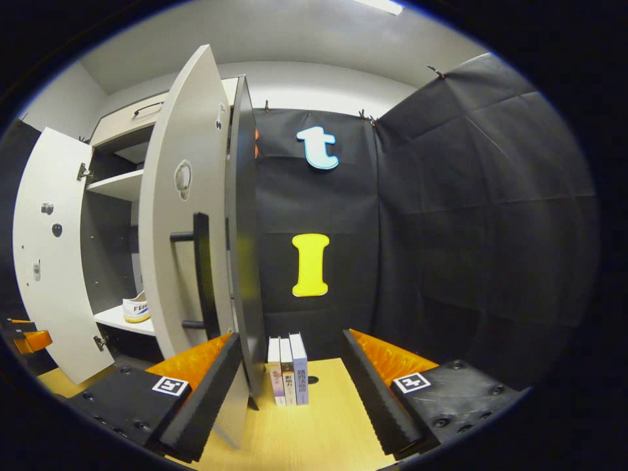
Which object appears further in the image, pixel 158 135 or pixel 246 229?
pixel 246 229

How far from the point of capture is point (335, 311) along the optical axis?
0.90 meters

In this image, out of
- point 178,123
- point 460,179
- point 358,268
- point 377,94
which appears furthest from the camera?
point 377,94

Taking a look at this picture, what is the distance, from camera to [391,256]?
900 millimetres

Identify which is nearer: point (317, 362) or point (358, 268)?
point (317, 362)

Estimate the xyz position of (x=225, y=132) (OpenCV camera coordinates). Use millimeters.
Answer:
(-176, -246, 356)

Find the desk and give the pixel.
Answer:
(320, 426)

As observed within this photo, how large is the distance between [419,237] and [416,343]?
1.664 feet

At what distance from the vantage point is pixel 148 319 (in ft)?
1.29

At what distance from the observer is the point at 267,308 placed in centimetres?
80.6

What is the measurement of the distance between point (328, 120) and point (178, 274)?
42.28 inches

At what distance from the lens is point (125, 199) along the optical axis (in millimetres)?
537

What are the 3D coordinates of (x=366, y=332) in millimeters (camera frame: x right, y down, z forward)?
(286, 559, 946)

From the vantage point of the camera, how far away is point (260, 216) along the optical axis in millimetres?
811

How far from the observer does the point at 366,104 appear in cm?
101.9

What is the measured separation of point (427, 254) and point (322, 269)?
444 millimetres

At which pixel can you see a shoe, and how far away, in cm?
(136,309), 36.8 cm

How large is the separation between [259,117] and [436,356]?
144.3cm

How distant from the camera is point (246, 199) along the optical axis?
486 millimetres
